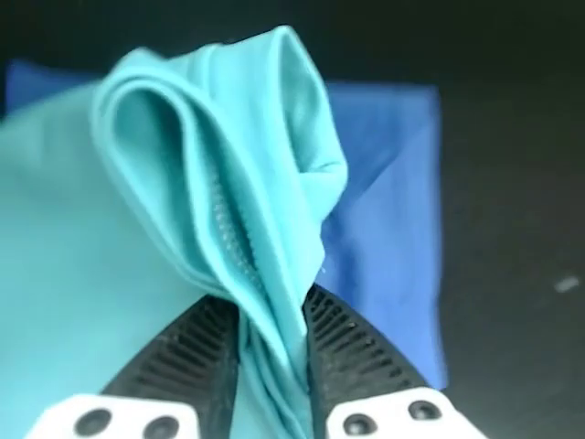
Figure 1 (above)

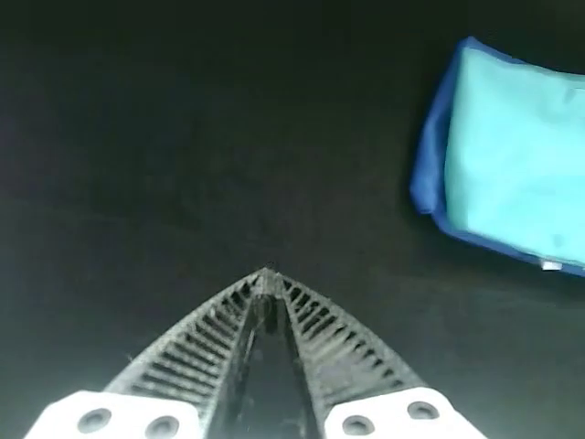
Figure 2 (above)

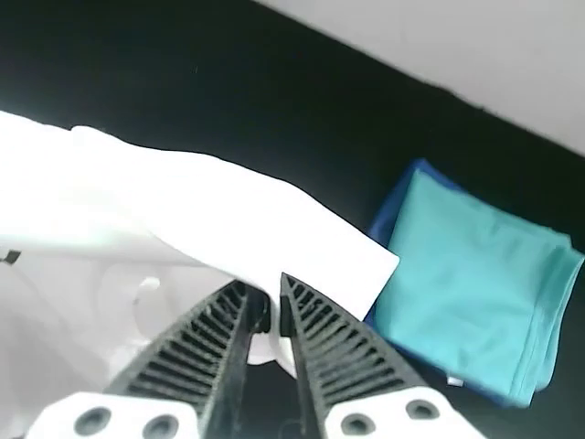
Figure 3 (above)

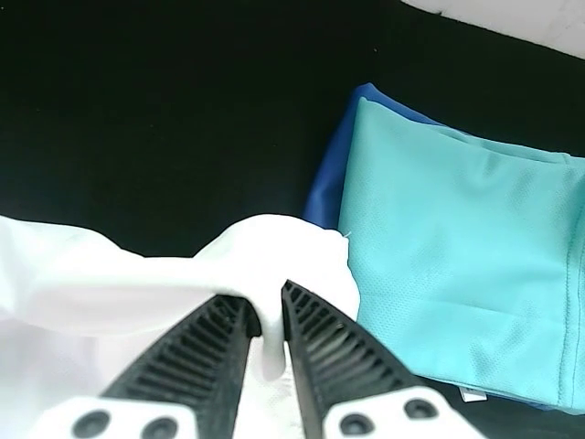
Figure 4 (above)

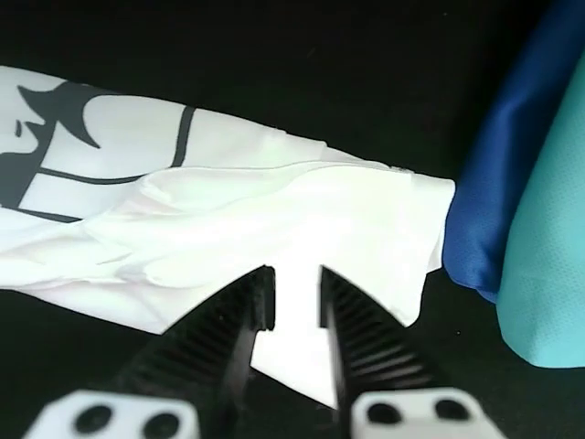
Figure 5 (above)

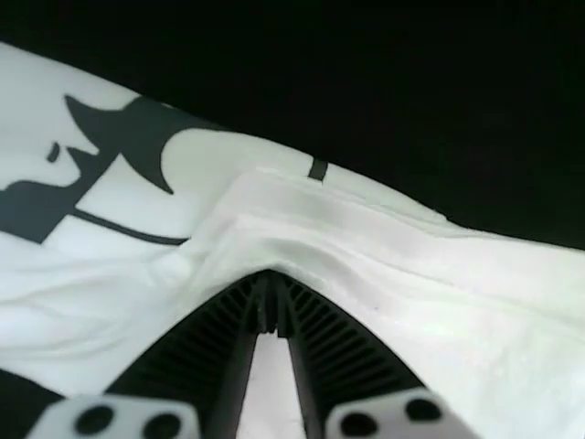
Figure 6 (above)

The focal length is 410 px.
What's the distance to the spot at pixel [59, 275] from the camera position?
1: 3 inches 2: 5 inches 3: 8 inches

2: 5 inches

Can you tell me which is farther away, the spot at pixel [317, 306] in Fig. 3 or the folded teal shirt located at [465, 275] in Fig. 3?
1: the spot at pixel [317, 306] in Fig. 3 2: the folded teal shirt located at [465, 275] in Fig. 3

2: the folded teal shirt located at [465, 275] in Fig. 3

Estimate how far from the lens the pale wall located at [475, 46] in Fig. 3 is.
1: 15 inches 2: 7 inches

1: 15 inches

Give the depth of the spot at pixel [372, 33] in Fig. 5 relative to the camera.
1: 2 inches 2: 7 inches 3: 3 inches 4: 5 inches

2: 7 inches

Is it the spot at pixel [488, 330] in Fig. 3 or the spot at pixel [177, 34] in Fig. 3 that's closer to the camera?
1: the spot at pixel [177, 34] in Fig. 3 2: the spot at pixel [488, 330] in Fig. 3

2: the spot at pixel [488, 330] in Fig. 3

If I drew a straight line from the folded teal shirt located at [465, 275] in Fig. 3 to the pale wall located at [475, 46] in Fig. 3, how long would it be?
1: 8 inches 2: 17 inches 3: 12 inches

1: 8 inches

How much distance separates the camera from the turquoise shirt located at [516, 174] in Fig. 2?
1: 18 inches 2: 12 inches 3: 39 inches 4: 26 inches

2: 12 inches

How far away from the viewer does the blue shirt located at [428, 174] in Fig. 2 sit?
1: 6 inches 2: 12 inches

2: 12 inches

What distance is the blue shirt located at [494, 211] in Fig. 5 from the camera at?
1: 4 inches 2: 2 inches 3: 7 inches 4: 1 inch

3: 7 inches

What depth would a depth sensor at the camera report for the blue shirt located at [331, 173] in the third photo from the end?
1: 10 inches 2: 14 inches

1: 10 inches

